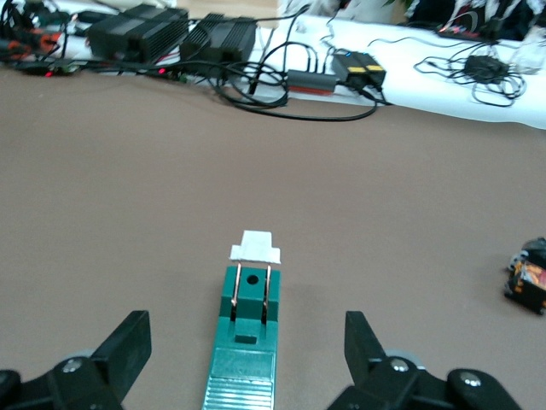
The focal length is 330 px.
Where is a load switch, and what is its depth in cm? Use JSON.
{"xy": [250, 299], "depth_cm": 22.8}
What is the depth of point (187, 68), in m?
0.60
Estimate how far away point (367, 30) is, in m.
1.03
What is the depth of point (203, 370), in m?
0.24
